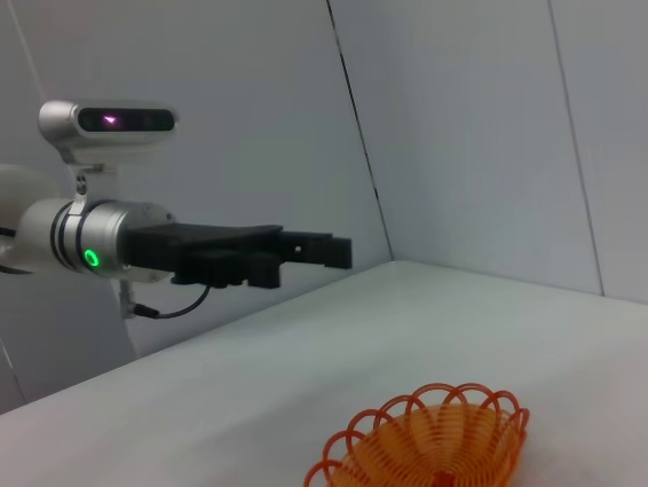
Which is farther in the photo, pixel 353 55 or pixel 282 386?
pixel 353 55

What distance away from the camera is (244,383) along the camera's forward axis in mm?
745

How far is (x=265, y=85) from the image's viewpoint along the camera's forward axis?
0.984 m

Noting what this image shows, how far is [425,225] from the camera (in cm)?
97.2

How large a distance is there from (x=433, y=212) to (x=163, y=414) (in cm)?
44.4

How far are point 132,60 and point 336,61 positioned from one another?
0.293 metres

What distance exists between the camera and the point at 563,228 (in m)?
0.728

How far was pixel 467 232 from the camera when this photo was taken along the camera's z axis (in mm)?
886

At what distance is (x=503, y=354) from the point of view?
2.108ft

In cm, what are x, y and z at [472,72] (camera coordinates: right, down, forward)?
(16.5, -19.0, 77.6)

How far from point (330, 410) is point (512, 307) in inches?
9.67

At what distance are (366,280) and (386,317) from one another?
0.185 m

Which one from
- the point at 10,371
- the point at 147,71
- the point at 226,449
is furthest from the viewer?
the point at 10,371

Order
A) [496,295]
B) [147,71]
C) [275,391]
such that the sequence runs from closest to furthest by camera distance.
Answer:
[275,391], [496,295], [147,71]

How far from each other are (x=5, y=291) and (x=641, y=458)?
113.1 centimetres

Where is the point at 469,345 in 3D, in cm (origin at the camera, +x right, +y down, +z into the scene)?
(14.3, 10.0, 68.3)

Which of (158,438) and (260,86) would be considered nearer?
(158,438)

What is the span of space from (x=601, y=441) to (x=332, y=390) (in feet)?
0.868

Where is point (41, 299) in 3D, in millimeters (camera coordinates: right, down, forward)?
(-522, 104, 1287)

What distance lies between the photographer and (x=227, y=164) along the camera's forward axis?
0.971m

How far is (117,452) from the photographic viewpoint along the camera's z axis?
66.3 centimetres

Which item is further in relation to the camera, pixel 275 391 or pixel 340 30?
pixel 340 30

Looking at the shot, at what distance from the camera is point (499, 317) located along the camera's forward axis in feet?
2.402
